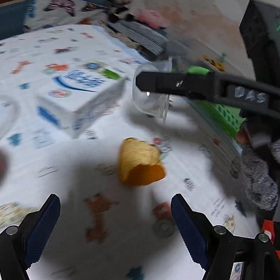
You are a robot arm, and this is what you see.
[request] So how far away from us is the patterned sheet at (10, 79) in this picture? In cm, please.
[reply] around 20.7 cm
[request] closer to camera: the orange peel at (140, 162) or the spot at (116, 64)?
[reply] the orange peel at (140, 162)
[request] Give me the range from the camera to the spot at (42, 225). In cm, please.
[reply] around 7.1 cm
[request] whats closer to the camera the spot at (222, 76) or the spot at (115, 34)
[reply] the spot at (222, 76)
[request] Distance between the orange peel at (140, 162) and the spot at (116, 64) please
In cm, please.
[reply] around 23.2 cm
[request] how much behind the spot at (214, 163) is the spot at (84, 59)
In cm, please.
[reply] around 6.5 cm
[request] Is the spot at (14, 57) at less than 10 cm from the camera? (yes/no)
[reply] no
